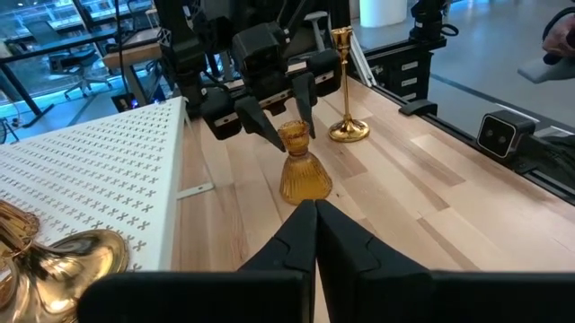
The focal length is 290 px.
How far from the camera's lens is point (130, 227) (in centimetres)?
18.2

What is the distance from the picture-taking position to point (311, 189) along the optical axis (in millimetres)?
390

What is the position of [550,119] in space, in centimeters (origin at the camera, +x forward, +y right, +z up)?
(200.0, 181.3, 31.2)

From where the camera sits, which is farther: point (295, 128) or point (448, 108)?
point (448, 108)

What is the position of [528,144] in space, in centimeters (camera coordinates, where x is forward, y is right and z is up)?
(34.0, 28.3, 2.4)

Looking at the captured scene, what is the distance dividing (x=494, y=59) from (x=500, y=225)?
11.728 ft

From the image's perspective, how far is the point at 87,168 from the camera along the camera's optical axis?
0.265 metres

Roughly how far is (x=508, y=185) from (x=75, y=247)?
0.417m

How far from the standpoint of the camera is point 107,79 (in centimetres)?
474.6

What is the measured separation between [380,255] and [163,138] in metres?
0.268

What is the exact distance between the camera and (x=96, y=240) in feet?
0.535

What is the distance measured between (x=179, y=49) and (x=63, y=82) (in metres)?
5.496

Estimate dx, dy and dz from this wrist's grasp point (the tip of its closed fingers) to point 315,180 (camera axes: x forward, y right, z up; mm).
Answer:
(281, 25, -3)

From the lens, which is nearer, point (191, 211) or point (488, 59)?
point (191, 211)

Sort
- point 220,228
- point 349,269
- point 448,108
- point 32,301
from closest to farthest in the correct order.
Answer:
point 349,269
point 32,301
point 220,228
point 448,108

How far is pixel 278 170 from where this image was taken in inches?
18.34

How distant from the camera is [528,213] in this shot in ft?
0.991

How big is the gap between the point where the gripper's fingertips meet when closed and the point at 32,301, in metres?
0.134

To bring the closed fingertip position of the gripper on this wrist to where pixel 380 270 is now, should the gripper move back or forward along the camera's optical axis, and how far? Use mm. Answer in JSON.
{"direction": "back", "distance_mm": 52}

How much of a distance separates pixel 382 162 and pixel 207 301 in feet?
1.373

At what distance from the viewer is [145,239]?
171mm

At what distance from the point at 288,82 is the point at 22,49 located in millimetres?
5727

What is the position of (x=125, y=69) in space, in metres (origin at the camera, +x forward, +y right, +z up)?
(1.873, -1.068, 0.618)

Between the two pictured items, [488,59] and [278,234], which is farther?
[488,59]

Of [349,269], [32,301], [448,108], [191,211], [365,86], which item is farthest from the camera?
[448,108]

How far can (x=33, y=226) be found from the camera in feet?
0.639

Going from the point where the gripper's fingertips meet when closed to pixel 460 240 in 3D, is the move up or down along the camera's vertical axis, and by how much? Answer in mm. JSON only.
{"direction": "down", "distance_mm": 57}
